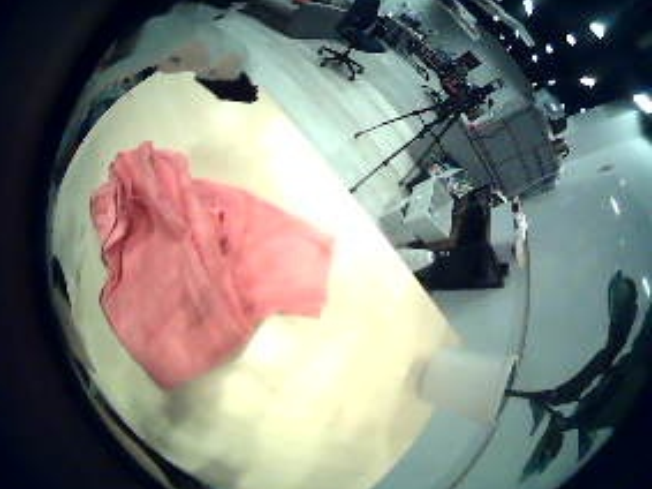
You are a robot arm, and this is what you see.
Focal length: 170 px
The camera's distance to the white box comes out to 1.375 m.
